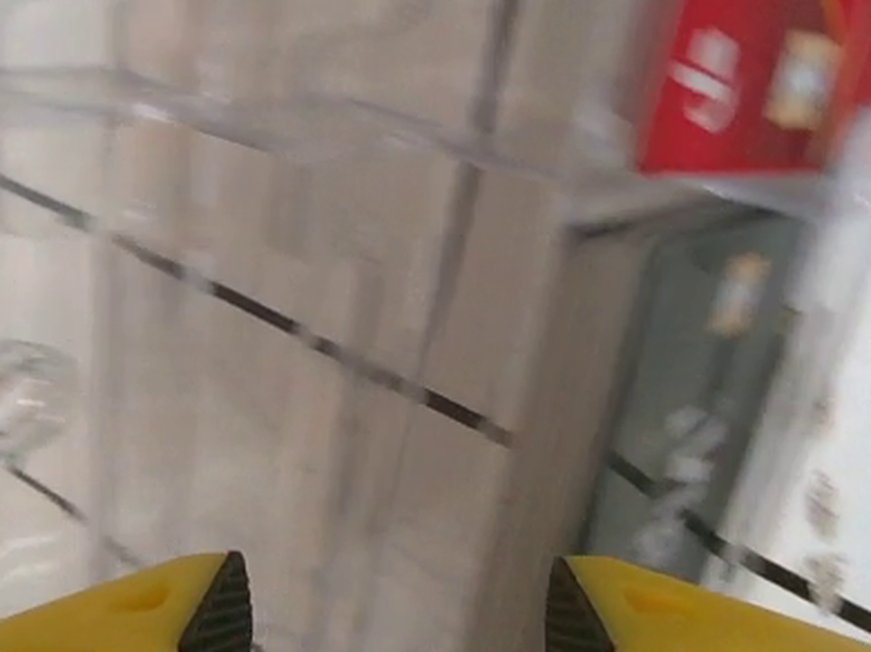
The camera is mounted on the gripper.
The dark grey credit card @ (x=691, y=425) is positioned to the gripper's right.
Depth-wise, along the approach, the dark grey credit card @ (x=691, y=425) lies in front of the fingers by 0.033 metres.
